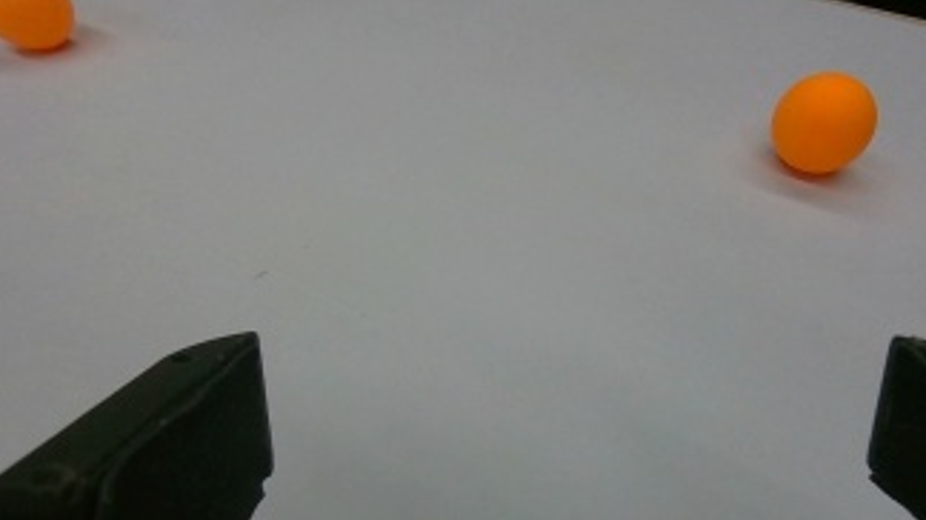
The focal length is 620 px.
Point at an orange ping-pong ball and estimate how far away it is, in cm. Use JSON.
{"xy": [827, 112], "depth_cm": 22.9}
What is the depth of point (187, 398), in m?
0.069
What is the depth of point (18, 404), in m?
0.173
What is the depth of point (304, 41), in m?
0.339
